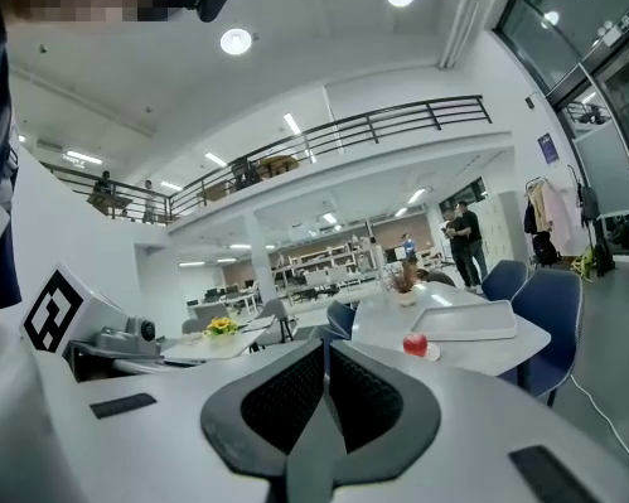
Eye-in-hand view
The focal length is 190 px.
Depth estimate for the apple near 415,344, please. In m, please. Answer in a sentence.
It's about 0.51m away.
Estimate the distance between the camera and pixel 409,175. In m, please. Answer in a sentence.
I'd estimate 3.91m.
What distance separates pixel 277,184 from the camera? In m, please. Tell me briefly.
Estimated at 3.28m.
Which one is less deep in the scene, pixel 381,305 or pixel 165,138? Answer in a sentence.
The closer one is pixel 381,305.
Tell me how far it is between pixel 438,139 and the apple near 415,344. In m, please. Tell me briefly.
Close to 3.56m.
